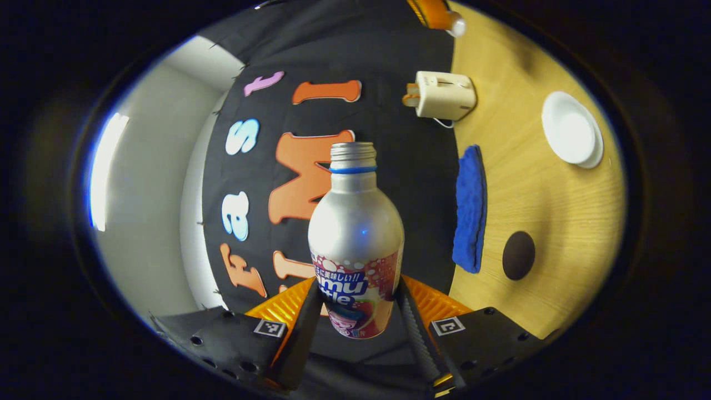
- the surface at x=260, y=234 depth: 25.9 inches
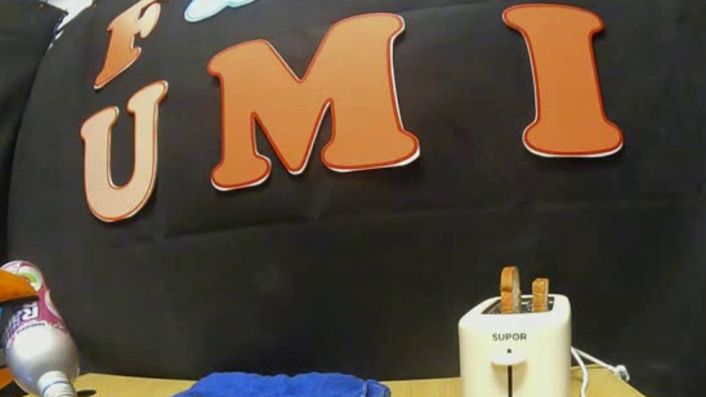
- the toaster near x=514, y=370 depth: 13.8 inches
